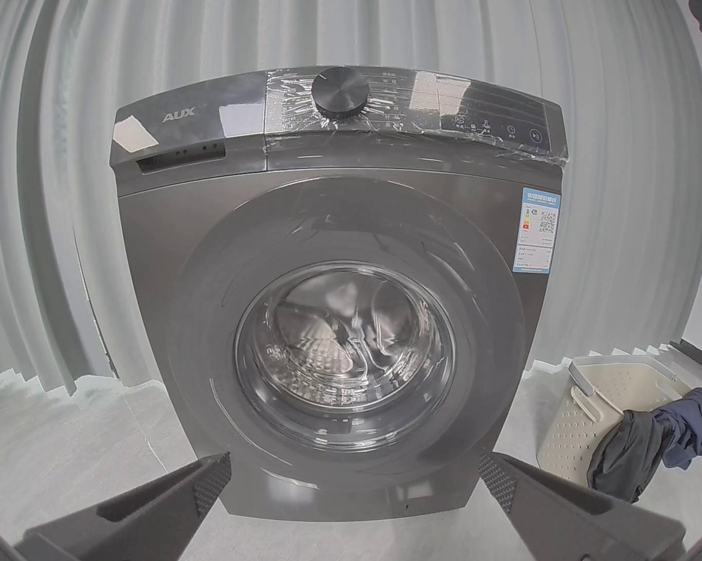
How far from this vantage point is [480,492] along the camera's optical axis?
1.751 feet

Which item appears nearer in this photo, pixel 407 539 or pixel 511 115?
pixel 511 115

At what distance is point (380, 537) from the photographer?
1.435 ft

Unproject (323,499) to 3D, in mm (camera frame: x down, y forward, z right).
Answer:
(449, 437, -57)

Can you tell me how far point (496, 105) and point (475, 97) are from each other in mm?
27

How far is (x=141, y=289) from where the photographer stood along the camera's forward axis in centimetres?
31.4

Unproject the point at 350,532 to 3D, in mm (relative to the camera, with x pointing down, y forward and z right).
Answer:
(578, 452, -1)

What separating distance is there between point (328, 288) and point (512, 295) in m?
0.230

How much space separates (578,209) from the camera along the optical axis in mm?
926

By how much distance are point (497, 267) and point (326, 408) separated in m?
0.371

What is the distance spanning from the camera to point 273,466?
366mm

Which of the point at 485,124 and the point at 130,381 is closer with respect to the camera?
the point at 485,124

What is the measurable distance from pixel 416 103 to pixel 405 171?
0.263 feet

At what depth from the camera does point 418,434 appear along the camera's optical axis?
0.368 metres

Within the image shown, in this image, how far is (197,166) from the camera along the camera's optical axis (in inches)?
10.92

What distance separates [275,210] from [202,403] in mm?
286

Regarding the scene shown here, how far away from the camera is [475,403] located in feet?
1.096

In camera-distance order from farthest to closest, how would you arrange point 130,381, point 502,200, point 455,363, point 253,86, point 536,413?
point 130,381
point 536,413
point 455,363
point 502,200
point 253,86

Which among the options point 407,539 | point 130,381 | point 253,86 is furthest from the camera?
point 130,381

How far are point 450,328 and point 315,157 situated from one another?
25.8 centimetres

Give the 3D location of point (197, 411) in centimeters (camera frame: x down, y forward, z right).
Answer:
(18.7, 32.9, -22.9)

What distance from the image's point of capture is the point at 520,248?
1.050ft

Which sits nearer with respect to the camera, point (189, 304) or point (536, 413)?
point (189, 304)
